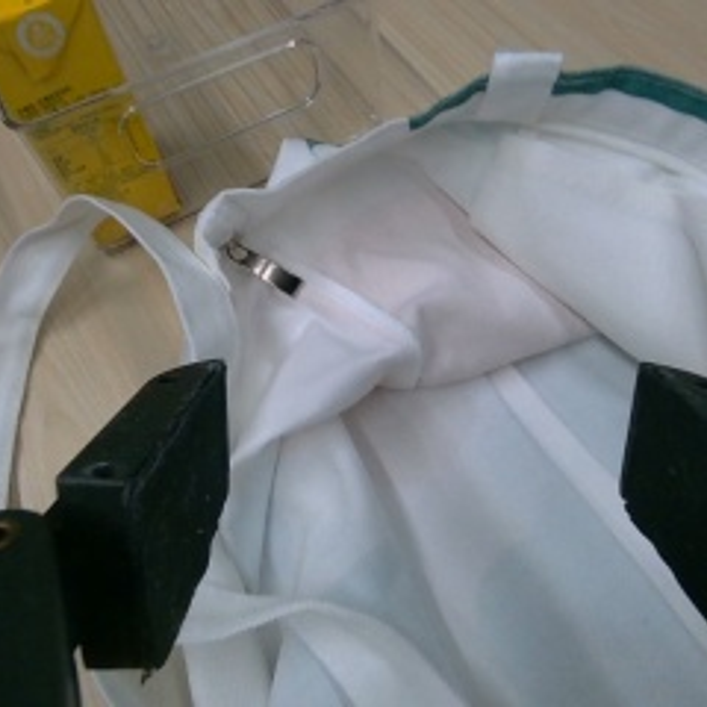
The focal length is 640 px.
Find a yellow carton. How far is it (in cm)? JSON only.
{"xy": [36, 39], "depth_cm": 20.8}
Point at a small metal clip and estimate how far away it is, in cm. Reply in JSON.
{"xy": [266, 272], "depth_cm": 25.4}
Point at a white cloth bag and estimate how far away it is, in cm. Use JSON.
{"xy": [570, 228], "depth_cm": 24.5}
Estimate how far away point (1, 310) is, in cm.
26.5
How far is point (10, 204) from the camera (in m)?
0.312
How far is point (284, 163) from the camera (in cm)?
27.4
